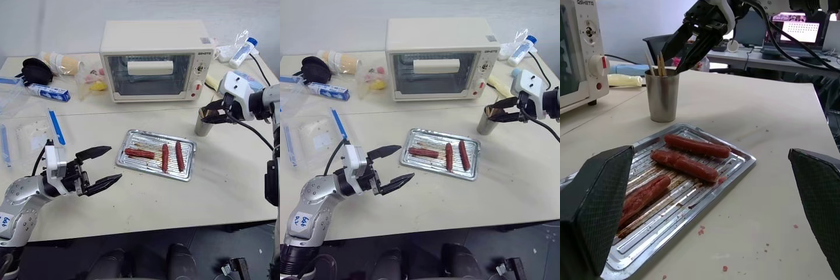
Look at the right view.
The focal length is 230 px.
(1) Please determine how far apart point [701, 177] and point [560, 176] are. Report lengths in inches. Number only.
Solution: 7.1
(2) Give the depth of point [710, 185] relative to the camera. Report lengths in inches. Number only.
Solution: 11.0
(3) Point [701, 177] or point [565, 139], which one's closer?
Solution: point [701, 177]
(4) From this vantage point, how far off is point [604, 123] (inches)? Number only.
Solution: 17.0
(5) Please identify which of point [575, 177] and point [626, 158] is nearest the camera.
Solution: point [575, 177]
